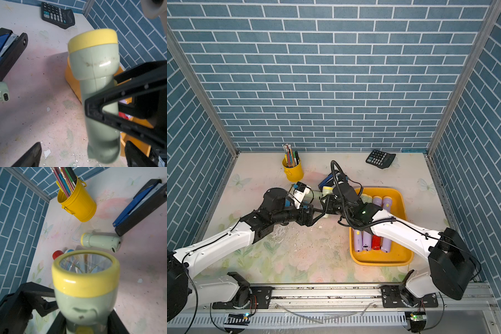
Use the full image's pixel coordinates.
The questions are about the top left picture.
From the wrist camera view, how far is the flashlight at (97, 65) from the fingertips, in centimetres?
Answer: 7.2
